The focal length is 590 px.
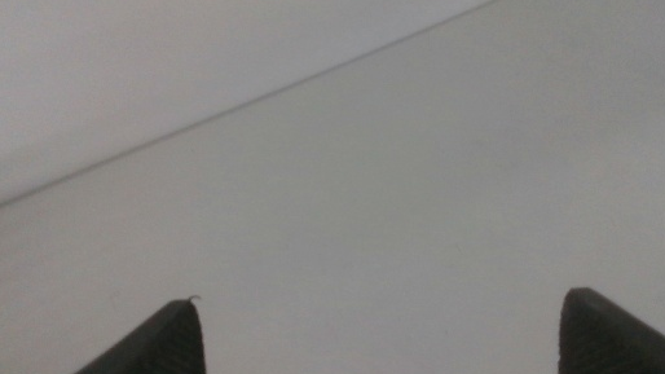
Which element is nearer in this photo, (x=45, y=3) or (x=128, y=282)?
(x=45, y=3)

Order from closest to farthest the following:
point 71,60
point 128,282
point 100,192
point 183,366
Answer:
1. point 183,366
2. point 71,60
3. point 128,282
4. point 100,192

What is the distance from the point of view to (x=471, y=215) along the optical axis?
19.59 inches

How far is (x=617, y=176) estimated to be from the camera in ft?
1.668

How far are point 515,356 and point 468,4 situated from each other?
1.165ft

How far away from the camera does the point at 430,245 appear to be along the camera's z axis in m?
0.485

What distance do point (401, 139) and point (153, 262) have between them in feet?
0.781

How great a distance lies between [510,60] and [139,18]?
0.345 m

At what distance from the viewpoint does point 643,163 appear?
1.684 feet

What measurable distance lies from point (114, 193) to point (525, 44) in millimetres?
412

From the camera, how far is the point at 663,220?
1.599 ft

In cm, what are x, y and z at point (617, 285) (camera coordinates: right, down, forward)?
(22.9, 7.9, 46.2)

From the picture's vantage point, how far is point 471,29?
59.1 cm

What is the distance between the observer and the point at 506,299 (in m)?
0.462

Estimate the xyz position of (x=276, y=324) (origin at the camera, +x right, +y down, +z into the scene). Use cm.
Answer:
(-4.3, 10.6, 45.6)

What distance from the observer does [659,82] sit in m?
0.554

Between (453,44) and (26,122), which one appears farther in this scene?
(453,44)

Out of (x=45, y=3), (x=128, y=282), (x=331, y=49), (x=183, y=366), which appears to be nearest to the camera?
(x=183, y=366)

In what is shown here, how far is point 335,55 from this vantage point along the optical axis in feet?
1.848

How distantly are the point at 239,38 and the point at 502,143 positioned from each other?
0.815ft

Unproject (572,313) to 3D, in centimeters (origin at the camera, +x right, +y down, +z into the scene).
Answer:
(4.6, 2.4, 11.0)

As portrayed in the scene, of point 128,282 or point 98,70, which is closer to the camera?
point 98,70

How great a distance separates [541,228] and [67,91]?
1.268 feet
